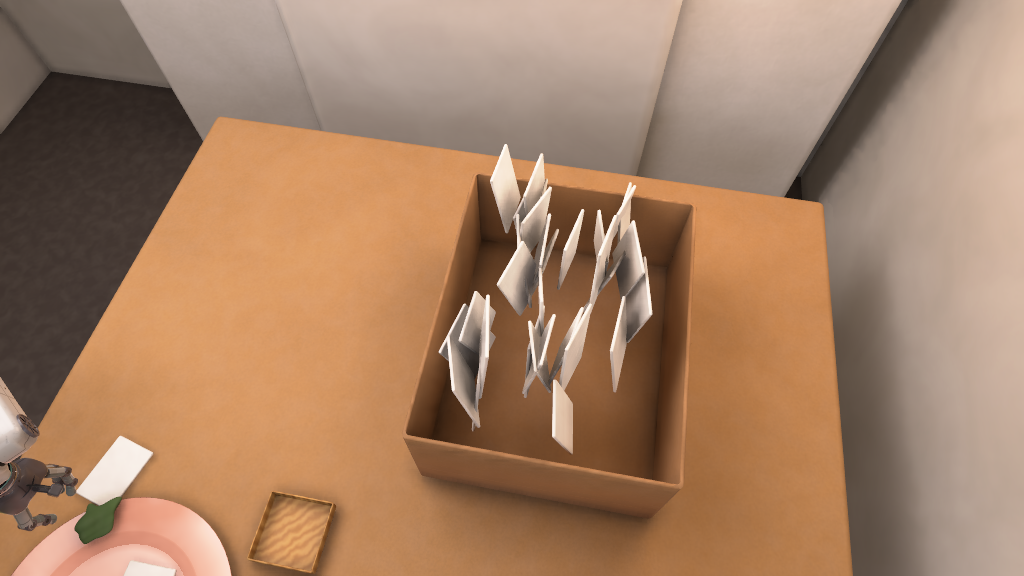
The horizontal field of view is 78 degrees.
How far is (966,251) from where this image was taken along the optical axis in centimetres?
144.1

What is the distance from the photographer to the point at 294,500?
127.2cm

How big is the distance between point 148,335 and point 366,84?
3.571 ft

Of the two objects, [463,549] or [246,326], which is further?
[246,326]

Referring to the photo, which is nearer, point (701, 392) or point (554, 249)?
point (701, 392)

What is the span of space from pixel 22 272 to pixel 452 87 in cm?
178.5

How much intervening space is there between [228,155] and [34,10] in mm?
1695

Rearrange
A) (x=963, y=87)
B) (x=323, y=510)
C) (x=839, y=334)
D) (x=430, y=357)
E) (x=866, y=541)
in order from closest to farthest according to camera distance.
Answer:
(x=430, y=357) → (x=323, y=510) → (x=963, y=87) → (x=866, y=541) → (x=839, y=334)

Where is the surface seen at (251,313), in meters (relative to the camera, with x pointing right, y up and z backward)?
(-0.613, -0.060, -1.489)

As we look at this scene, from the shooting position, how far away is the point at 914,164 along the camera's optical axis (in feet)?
5.69

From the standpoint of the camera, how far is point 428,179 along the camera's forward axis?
169.6 cm

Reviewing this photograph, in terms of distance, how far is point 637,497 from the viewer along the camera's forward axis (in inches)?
44.42

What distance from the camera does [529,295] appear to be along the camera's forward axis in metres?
1.22

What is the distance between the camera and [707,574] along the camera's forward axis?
3.968 ft

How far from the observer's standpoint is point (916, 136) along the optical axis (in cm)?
174.7

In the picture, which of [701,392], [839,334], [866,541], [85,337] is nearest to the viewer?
[701,392]

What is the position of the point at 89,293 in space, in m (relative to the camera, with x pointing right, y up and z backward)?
(-1.563, -0.020, -2.341)

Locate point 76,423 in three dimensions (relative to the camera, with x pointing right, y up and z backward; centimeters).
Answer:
(-93.1, -29.0, -135.3)

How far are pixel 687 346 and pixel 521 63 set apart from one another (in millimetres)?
1137

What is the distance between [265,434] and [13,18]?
2546 millimetres

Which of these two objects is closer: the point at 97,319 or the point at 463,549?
the point at 463,549

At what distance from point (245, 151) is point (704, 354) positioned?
1.32 m

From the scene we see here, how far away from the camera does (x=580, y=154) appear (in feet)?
7.28
